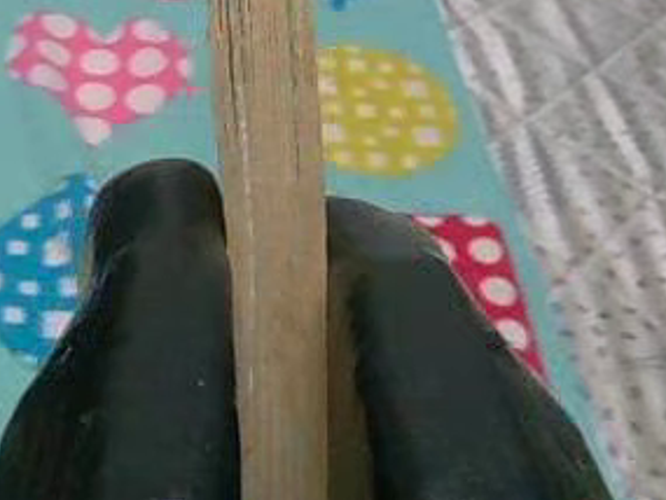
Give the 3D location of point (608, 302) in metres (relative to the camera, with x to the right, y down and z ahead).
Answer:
(0.152, 0.028, 0.567)

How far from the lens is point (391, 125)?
631 millimetres

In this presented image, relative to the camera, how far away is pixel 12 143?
1.778 feet

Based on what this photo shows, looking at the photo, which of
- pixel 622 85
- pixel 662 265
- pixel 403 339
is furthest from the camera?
pixel 622 85

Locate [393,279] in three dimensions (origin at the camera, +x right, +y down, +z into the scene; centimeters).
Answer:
(0.4, 0.2, 7.2)

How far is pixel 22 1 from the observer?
2.083 feet

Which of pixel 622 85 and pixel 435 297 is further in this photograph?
pixel 622 85

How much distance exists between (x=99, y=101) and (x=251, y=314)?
1.763 ft

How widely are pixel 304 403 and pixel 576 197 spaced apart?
572 mm

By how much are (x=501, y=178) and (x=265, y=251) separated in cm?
55.6

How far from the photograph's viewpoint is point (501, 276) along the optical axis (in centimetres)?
55.7

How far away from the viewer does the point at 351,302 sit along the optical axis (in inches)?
2.81

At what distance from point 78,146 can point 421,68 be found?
0.847 feet

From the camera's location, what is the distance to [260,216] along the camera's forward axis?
0.076 meters

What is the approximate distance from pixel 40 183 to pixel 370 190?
196 millimetres

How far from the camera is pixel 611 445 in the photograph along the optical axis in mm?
501

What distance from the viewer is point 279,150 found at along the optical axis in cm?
7.7

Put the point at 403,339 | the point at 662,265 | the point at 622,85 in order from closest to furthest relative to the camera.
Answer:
the point at 403,339 → the point at 662,265 → the point at 622,85

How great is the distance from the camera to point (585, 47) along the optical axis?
74.2 centimetres

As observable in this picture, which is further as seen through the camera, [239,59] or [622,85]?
[622,85]

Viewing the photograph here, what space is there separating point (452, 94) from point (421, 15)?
0.308 ft

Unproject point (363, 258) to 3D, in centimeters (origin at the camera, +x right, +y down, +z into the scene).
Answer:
(0.2, 0.1, 7.5)

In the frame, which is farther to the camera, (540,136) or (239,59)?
(540,136)
